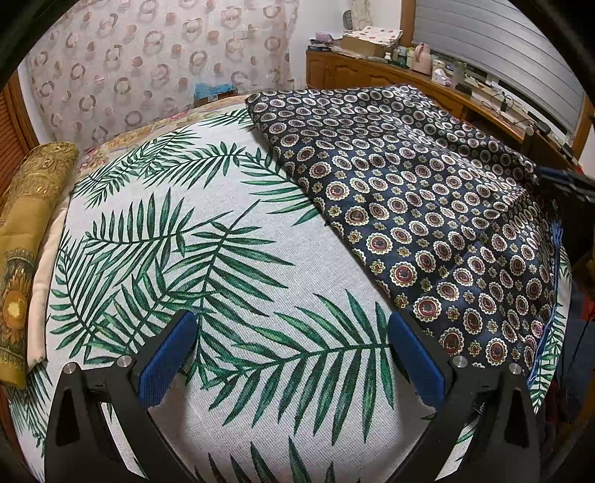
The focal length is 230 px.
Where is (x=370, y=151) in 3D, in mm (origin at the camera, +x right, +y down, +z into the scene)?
(71, -87, 181)

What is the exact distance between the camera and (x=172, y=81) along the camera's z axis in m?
1.228

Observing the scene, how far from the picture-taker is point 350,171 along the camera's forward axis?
0.164 meters

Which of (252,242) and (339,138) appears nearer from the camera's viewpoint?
(252,242)

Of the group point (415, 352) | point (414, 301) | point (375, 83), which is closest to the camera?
point (415, 352)

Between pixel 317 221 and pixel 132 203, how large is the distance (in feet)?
0.530

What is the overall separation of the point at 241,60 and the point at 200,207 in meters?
1.956

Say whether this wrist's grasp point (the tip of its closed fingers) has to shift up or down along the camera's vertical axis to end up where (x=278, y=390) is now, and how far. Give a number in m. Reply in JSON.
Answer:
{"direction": "down", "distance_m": 0.030}

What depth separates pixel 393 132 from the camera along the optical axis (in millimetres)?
205

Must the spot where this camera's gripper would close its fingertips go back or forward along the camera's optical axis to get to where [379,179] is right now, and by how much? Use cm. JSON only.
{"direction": "forward", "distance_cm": 3.2}

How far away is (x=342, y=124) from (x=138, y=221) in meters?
0.212

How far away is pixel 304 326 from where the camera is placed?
0.110m

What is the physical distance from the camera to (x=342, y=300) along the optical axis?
0.118 m

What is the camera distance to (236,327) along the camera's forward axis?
0.357 feet

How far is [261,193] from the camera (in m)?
0.167

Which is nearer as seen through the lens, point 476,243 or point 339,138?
point 476,243

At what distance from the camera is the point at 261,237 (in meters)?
0.143

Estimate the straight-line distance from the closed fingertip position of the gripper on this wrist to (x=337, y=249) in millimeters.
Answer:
46

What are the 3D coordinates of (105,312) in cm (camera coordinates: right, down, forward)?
(-11.9, 4.0, 10.8)

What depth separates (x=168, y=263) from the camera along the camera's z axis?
0.428 feet

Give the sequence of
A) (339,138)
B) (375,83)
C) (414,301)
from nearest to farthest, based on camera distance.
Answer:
(414,301) < (339,138) < (375,83)

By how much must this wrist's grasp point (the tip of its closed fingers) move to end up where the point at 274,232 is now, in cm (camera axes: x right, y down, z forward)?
(-1.0, -4.6, 1.5)

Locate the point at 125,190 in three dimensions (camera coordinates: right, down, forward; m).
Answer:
(-0.166, -0.060, 0.180)

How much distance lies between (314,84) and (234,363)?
7.385ft

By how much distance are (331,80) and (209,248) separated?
1.975 meters

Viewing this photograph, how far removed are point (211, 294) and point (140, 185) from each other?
0.148 meters

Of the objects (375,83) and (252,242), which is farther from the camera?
(375,83)
